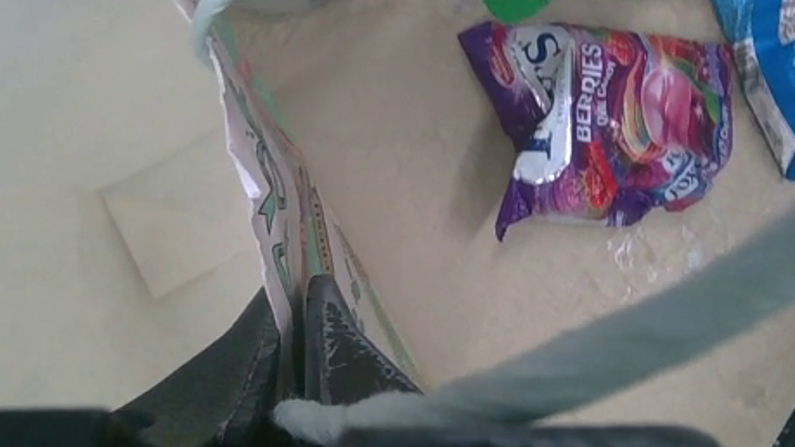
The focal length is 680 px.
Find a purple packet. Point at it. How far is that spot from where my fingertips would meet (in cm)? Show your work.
Where the fingertips would meet: pixel (300, 289), depth ≈ 14.8 cm
Purple packet: pixel (627, 136), depth ≈ 33.6 cm
Forward = object depth - fingertip depth = 33.6 - 14.8 = 18.8 cm
Right of the fingertips ≈ 15.3 cm
Down from the fingertips ≈ -4.5 cm
Total distance = √(forward² + right² + down²) = √(18.8² + 15.3² + (-4.5)²) = 24.7 cm
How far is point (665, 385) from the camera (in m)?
0.376
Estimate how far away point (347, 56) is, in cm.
39.3
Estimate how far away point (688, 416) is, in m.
0.375
